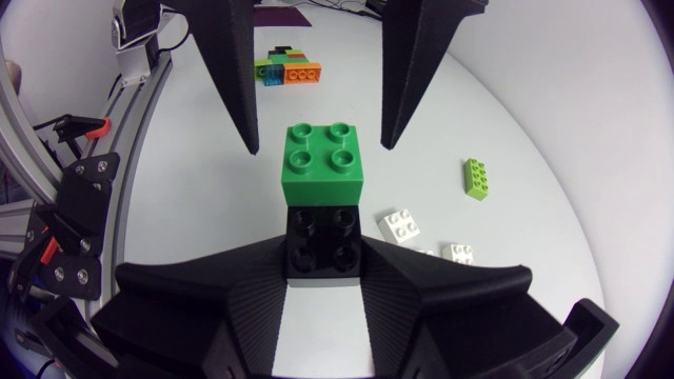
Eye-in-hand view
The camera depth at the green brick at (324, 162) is 0.093 meters.
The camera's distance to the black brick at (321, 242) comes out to 0.094 meters.
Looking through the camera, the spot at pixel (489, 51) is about 0.576 meters away.
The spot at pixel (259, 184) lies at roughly 0.253 meters from the camera.
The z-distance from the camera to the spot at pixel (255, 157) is 0.274 meters.
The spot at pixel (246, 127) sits 0.092 meters from the camera.
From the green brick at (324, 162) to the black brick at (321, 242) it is 0.032 meters.
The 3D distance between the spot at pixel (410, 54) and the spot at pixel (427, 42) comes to 0.009 meters.
